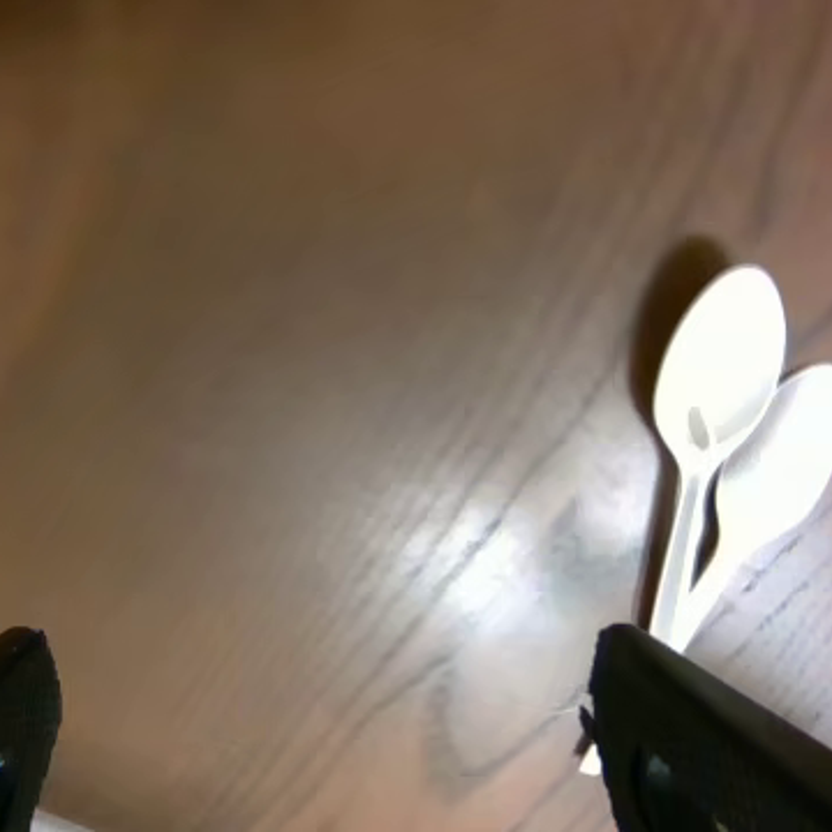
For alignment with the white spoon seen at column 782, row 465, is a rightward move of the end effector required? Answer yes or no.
Yes
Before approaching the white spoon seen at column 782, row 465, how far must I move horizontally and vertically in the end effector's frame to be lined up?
15.5 centimetres right / 4.7 centimetres down
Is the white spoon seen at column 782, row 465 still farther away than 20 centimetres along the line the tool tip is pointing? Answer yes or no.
No
